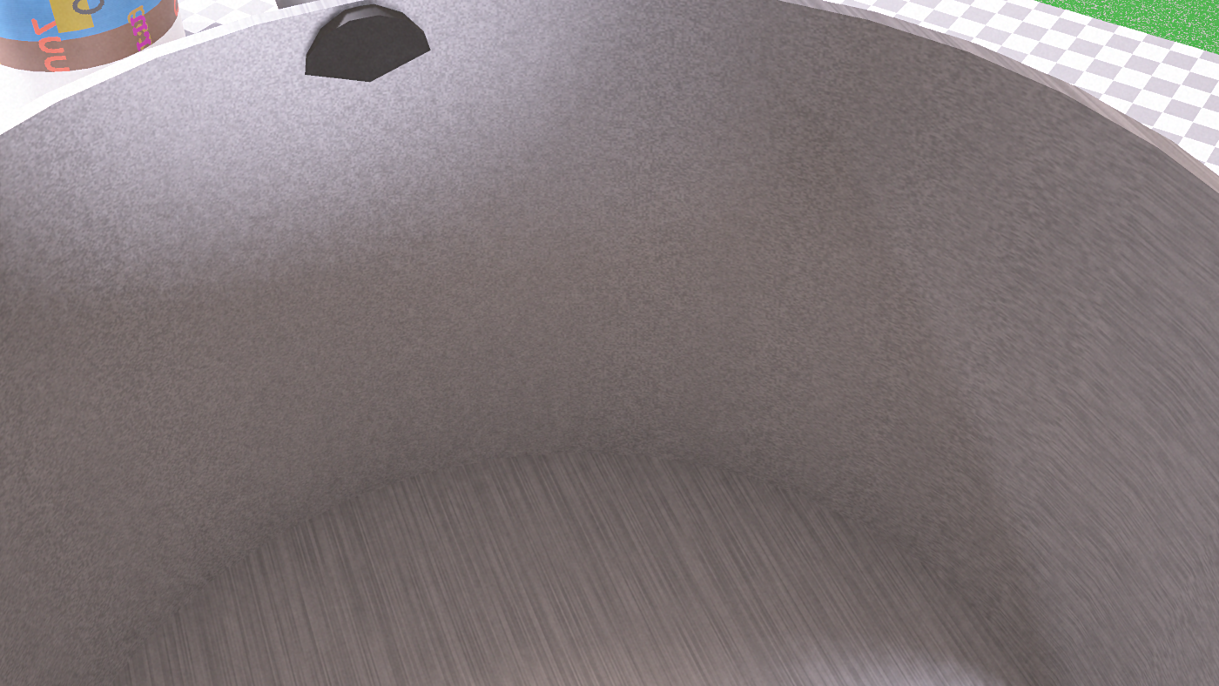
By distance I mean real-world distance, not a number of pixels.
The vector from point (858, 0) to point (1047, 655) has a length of 25.9 cm.
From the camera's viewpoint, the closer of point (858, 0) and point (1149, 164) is point (1149, 164).
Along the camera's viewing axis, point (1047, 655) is 26.3 cm out.
